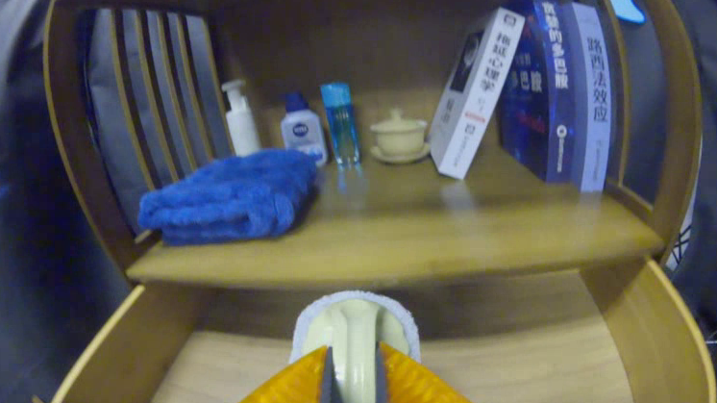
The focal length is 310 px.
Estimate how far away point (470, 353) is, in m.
0.28
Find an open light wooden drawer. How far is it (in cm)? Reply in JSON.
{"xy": [587, 390], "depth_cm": 19.3}
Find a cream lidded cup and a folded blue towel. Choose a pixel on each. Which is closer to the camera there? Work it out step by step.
Cream lidded cup: at (399, 135), depth ≈ 39.6 cm
Folded blue towel: at (232, 197), depth ≈ 27.8 cm
Comparison: 27.8 < 39.6
Answer: folded blue towel
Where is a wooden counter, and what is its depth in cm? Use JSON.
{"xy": [405, 242], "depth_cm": 25.7}
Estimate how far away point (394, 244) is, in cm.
25.8
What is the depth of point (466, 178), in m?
0.36
